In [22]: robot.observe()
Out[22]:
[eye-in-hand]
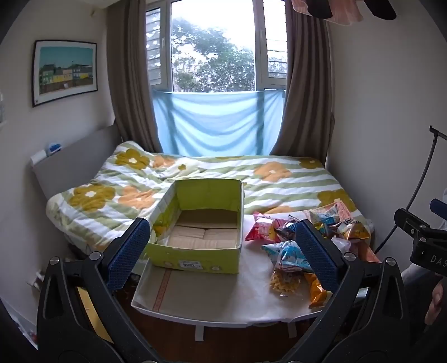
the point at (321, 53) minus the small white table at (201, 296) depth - 0.73 meters
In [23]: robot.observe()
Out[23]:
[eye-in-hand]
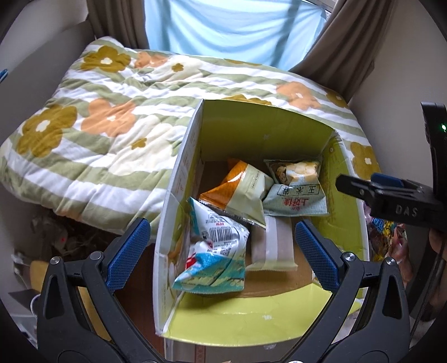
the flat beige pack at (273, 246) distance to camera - 0.23 meters
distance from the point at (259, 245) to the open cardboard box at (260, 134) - 0.19 meters
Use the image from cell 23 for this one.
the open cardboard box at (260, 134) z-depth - 0.30 meters
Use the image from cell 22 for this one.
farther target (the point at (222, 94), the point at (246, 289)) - The point at (222, 94)
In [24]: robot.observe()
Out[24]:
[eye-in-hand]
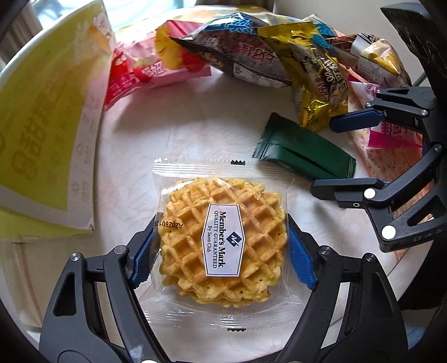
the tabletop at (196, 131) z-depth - 0.14 meters
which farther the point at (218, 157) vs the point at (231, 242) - The point at (218, 157)
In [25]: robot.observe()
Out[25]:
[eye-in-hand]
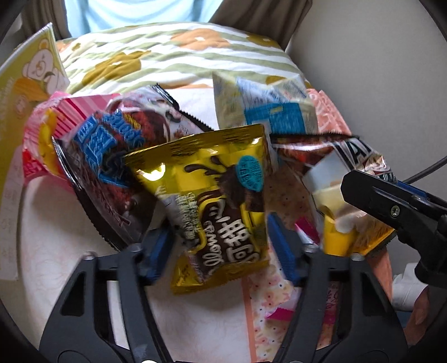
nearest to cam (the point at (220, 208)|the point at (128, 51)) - The point at (220, 208)
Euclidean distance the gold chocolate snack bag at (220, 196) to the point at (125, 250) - 0.06 meters
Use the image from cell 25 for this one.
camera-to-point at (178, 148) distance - 0.09 meters
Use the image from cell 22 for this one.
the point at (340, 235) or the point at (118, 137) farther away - The point at (118, 137)
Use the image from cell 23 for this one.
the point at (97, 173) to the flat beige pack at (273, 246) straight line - 0.54 meters
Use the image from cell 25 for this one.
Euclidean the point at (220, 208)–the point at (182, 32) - 0.95 meters
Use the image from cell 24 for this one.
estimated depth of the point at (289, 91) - 0.16 meters
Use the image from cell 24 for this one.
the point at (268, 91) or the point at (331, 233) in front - The point at (331, 233)
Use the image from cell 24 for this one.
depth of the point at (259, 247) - 0.08 meters
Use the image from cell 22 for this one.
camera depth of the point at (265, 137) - 1.72 meters
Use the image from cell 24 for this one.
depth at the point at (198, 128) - 0.14 meters
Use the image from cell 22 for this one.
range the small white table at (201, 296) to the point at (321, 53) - 1.81 meters
